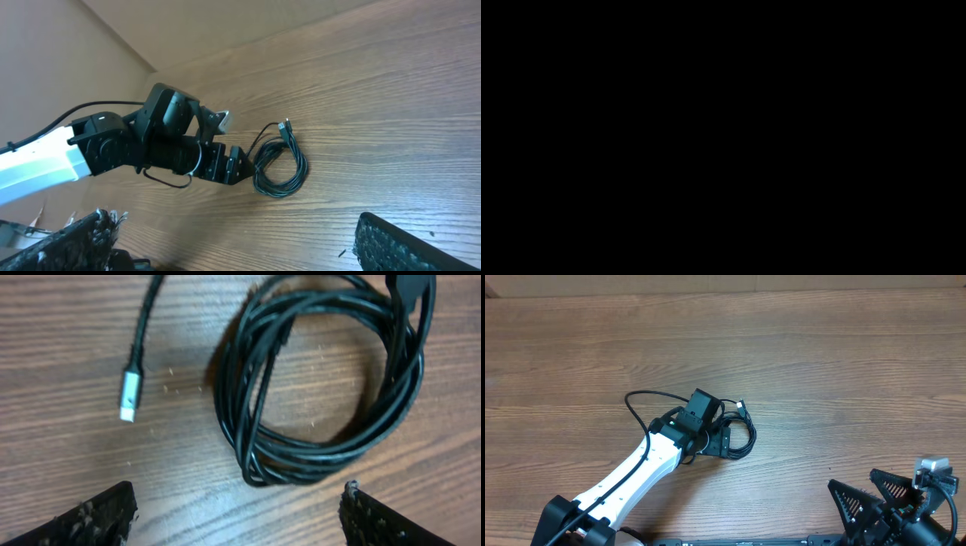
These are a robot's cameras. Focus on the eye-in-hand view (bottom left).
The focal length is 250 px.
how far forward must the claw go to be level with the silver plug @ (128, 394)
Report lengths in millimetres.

57 millimetres

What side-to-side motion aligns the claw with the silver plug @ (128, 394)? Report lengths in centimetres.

left: 6.3 centimetres

